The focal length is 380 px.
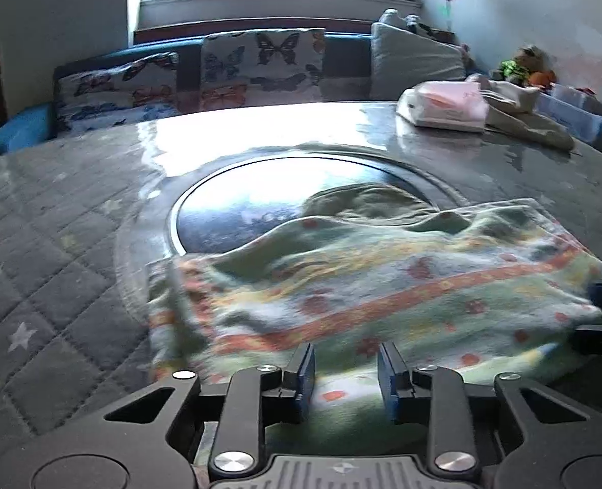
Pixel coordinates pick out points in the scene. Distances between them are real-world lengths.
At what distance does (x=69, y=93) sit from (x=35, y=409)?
1.820 metres

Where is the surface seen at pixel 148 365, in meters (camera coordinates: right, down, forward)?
(-0.083, 0.063, 0.185)

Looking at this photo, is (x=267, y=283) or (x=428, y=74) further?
(x=428, y=74)

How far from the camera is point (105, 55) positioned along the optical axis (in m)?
1.562

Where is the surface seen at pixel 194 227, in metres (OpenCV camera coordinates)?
(-0.086, -0.014, 0.300)

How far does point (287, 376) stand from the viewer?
0.366 feet

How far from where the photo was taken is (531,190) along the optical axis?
0.370 meters

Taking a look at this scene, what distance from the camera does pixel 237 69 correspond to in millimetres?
1685

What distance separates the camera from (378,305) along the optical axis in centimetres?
19.4

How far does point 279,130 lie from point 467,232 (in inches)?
12.55

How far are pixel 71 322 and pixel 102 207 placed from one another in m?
0.152

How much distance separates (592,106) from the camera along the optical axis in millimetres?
1279

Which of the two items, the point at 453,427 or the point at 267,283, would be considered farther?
the point at 267,283

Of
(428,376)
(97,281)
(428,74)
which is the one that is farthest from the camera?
(428,74)

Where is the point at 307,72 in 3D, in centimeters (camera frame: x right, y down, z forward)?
(1.7, -86.7, 178.0)

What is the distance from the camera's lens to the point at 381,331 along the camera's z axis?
0.180 metres

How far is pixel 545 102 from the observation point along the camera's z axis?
56.07 inches

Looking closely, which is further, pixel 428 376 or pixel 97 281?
pixel 97 281

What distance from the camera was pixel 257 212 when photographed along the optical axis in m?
0.320

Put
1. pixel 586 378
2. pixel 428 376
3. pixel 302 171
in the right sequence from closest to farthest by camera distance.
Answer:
pixel 428 376 → pixel 586 378 → pixel 302 171

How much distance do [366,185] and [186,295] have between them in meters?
0.180

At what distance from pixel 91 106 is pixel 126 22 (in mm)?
520

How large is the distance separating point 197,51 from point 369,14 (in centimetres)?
150.3
